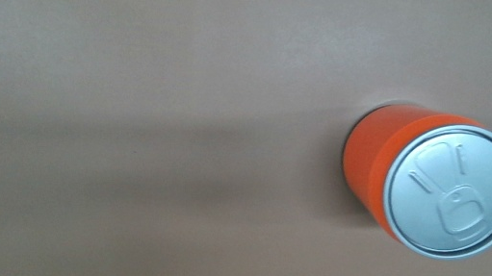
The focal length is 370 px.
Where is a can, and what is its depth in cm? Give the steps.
Location: (438, 180)
Edges: (393, 236), (471, 119)
Size in the image = √((471 − 393)² + (236 − 119)²) = 141 px
Real size ≈ 16.1 cm
Distance = focal length × real size ÷ size in the image = 370 × 16.1 ÷ 141 = 42.2 cm
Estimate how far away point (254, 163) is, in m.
0.628
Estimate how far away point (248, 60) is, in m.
0.592
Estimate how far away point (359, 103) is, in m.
0.606
